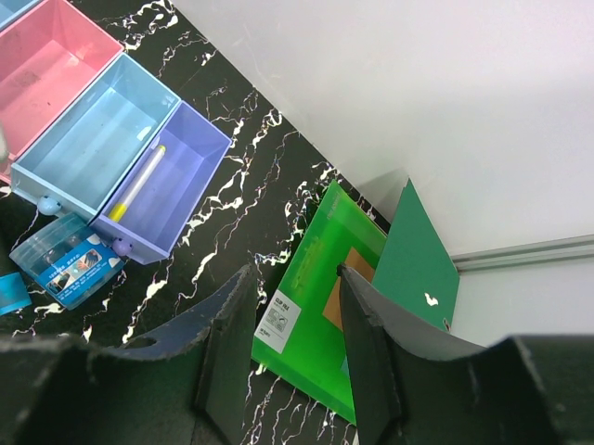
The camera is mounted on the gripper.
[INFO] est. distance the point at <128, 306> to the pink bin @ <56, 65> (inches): 11
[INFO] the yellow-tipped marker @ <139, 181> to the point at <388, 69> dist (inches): 13
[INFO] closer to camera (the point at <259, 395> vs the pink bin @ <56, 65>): pink bin @ <56, 65>
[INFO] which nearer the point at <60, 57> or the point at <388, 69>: point at <60, 57>
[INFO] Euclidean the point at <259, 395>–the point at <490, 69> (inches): 19
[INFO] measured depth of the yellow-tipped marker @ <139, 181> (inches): 17
